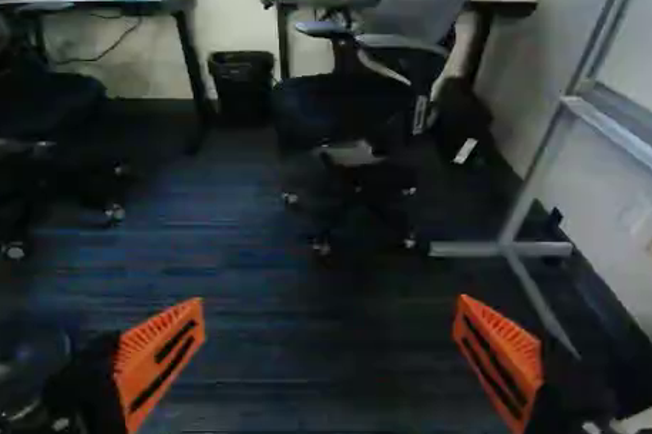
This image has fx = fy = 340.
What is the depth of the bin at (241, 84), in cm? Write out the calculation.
Physical span ≈ 43.8 cm
Edge pixels: (241, 50), (241, 125)
Apparent span = 125 - 50 = 75 px
Distance from the camera = focal length * physical span / apparent span = 340 * 43.8 / 75 = 198.6 cm
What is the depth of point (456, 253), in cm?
129.4
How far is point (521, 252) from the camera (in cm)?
126.9
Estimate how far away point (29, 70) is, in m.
1.347
